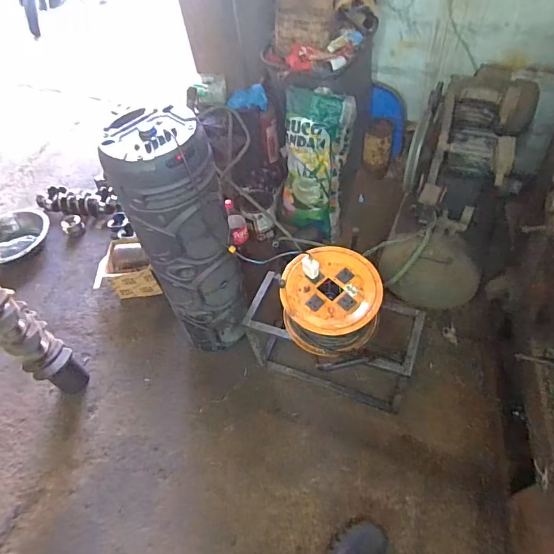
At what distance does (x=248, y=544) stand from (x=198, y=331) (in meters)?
0.689

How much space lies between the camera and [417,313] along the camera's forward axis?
129.9 centimetres

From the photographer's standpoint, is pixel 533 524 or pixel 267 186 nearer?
pixel 533 524

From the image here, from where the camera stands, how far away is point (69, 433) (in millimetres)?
1491

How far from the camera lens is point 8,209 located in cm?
225.8

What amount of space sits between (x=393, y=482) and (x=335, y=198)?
43.72 inches

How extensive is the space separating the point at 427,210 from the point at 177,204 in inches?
29.02

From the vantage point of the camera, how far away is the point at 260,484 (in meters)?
1.364

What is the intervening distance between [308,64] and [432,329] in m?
1.128

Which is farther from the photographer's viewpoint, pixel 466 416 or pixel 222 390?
pixel 222 390

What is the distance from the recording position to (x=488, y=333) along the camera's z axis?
1.463 meters

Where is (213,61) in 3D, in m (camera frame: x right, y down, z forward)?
(-0.278, -0.939, 1.821)

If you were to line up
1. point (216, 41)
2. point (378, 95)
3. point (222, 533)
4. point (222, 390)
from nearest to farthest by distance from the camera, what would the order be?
point (222, 533), point (222, 390), point (216, 41), point (378, 95)

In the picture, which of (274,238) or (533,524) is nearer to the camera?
(533,524)

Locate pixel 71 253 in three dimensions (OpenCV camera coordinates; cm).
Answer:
(-100.0, -11.5, 203.6)

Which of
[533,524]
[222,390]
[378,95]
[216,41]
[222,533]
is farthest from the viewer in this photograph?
[378,95]

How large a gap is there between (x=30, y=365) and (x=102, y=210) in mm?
961

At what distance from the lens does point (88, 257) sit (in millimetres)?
2001

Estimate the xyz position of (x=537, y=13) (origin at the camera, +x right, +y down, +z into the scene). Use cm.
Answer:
(97.1, -98.1, 155.7)

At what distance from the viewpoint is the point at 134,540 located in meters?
1.288

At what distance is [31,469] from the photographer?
1.428 metres

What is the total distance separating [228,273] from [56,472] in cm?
90.2

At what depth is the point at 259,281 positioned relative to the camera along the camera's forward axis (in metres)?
1.483
